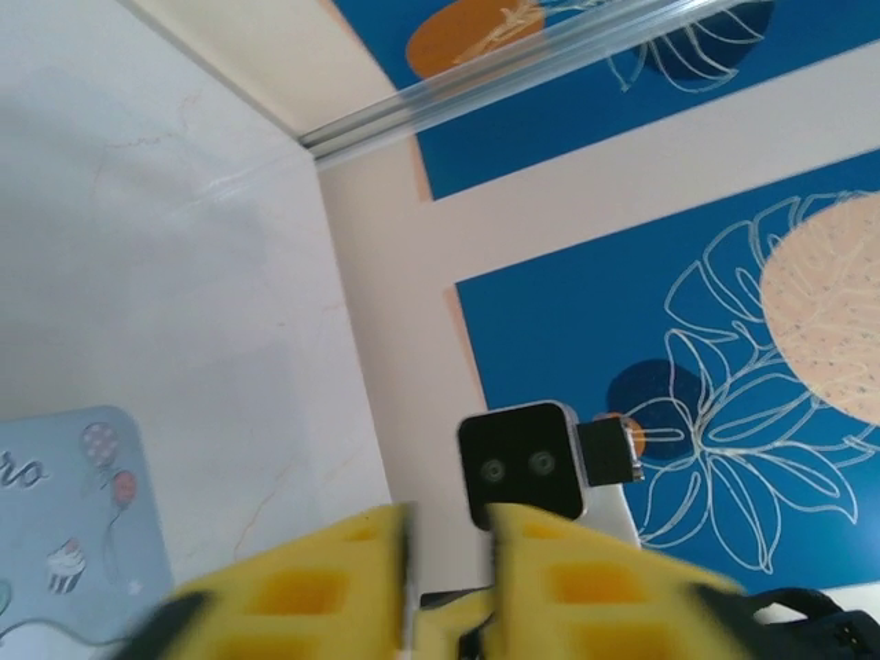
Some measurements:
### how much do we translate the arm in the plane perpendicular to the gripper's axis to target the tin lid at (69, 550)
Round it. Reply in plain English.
13cm to the left and 7cm down.

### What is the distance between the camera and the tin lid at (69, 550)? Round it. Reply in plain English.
18cm, roughly.

